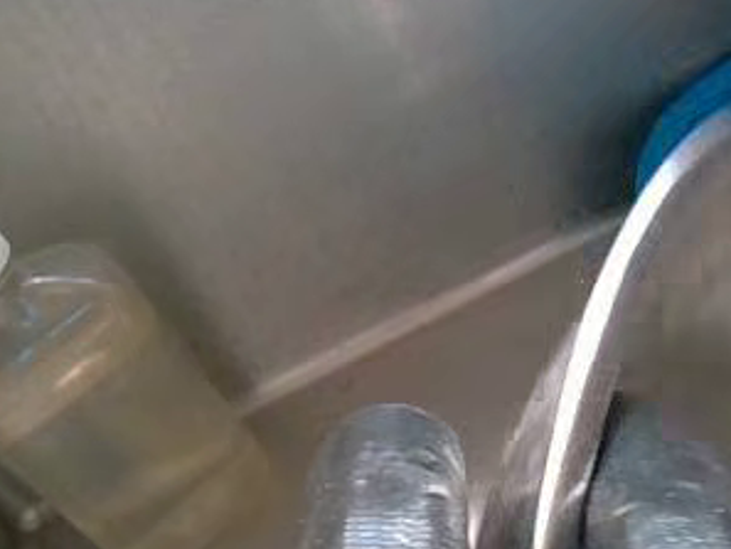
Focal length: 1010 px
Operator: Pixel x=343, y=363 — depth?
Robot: around 446 millimetres
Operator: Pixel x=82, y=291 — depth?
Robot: around 349 millimetres
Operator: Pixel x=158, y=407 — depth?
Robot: around 370 millimetres
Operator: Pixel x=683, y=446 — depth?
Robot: around 79 millimetres
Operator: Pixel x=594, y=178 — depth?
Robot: around 434 millimetres
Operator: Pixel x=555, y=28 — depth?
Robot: around 391 millimetres
